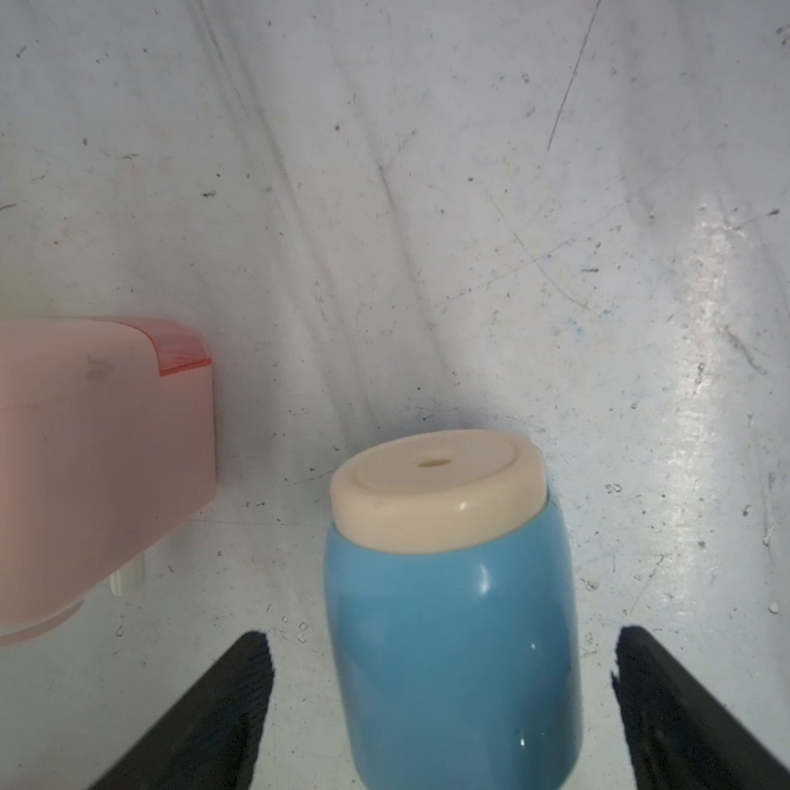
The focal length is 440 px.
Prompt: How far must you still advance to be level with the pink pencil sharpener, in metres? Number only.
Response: 0.019

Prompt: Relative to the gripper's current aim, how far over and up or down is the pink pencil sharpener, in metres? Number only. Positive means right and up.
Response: (-0.088, +0.035)

